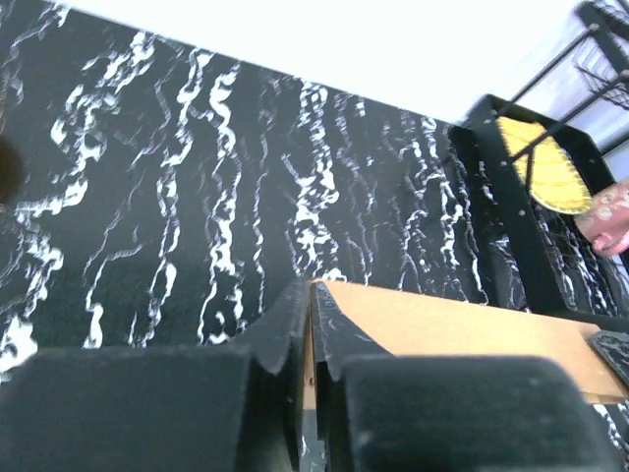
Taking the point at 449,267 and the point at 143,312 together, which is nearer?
the point at 143,312

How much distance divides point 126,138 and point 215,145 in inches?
3.88

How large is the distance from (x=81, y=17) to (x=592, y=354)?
642 millimetres

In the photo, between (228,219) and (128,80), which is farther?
(128,80)

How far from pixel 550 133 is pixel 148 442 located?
2.100 ft

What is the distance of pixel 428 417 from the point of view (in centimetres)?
3.1

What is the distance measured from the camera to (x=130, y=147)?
1.379 ft

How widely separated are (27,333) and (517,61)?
2.417 feet

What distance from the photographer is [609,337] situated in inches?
11.09

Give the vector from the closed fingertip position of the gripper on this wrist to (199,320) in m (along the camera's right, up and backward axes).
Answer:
(-0.111, -0.059, -0.221)

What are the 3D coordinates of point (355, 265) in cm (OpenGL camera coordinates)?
(4.8, -3.1, -46.9)

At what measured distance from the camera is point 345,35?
1.815 feet

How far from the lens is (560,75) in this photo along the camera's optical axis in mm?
642

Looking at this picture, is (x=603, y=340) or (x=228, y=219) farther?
(x=228, y=219)

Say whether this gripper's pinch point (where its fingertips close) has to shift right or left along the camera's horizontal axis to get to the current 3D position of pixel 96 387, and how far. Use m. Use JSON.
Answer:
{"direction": "left", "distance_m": 0.017}

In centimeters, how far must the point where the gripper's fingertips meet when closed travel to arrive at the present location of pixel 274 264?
28.1

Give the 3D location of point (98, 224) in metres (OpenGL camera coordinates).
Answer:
(-0.212, 0.015, -0.372)

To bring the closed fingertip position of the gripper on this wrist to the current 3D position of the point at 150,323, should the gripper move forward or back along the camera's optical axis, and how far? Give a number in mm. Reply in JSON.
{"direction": "forward", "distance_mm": 203}

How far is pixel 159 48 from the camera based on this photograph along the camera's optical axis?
0.496 metres

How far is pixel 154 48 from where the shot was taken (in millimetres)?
494

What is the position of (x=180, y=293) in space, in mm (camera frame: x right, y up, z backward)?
(-133, -53, -374)

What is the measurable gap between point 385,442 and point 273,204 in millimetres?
439

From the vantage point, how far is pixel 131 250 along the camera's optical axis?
1.226 ft

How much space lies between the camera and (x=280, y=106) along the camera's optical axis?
1.753 ft

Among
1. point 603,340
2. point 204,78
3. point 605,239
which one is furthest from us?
point 605,239

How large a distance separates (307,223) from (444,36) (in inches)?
14.12

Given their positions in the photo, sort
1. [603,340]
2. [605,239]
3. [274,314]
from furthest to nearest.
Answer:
[605,239]
[603,340]
[274,314]
